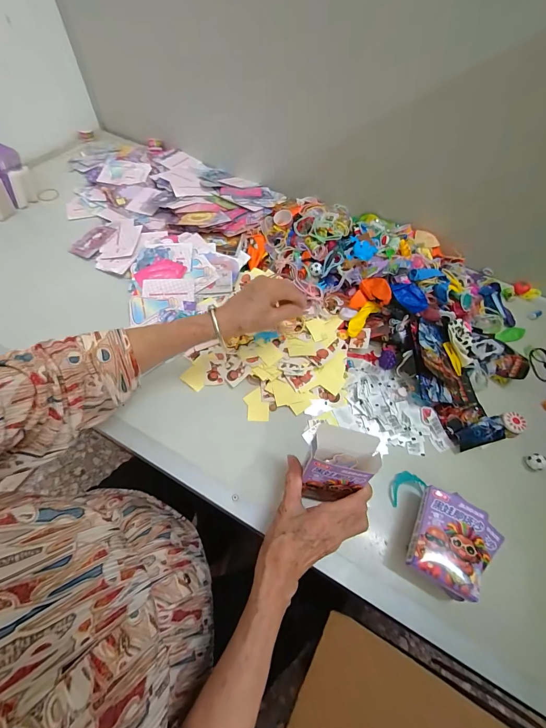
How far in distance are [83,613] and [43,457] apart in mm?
168

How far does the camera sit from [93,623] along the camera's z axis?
22.7 centimetres

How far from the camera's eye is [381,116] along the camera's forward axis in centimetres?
51.9

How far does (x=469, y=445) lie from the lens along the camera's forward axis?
425 mm

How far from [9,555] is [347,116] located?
27.50 inches

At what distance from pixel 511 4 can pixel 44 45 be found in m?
0.85

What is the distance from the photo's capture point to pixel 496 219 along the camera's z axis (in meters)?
0.65

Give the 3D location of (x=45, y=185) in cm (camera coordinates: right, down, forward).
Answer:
(-51.1, -40.0, 68.6)

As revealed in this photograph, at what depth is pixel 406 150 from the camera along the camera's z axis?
1.878 feet

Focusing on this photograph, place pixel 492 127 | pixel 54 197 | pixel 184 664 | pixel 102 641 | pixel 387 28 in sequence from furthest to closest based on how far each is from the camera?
1. pixel 54 197
2. pixel 492 127
3. pixel 387 28
4. pixel 184 664
5. pixel 102 641

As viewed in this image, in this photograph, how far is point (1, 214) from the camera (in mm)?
616

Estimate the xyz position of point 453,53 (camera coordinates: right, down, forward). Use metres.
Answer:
(0.255, -0.440, 0.433)

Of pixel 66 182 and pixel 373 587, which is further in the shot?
pixel 66 182

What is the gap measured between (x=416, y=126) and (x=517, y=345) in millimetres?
423

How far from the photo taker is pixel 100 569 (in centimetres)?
25.5

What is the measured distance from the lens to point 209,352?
0.48 meters

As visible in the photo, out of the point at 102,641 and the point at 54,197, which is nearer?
the point at 102,641

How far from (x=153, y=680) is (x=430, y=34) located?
0.79 metres

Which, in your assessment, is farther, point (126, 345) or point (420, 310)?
point (420, 310)

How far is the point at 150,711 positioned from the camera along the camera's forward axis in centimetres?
23.8

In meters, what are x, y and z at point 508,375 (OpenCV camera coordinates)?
(0.369, 0.018, 0.481)

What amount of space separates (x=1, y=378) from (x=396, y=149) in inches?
27.30

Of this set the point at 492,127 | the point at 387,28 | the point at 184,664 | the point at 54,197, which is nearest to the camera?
the point at 184,664
